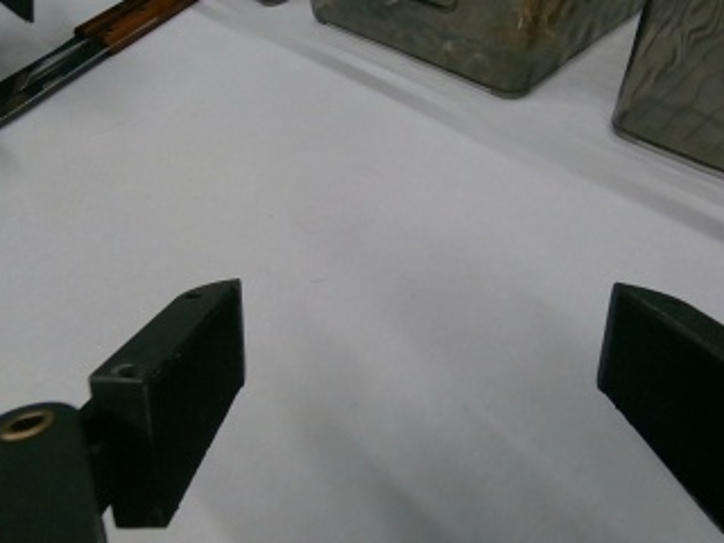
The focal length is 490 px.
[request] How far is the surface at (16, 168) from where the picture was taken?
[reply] 23.7 centimeters
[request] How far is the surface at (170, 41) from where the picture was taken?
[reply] 30.3 centimeters
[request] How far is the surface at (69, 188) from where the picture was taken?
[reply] 22.1 centimeters
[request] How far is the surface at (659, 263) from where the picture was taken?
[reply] 15.6 centimeters
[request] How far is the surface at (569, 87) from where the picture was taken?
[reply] 22.1 centimeters
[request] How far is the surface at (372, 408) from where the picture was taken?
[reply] 13.8 centimeters
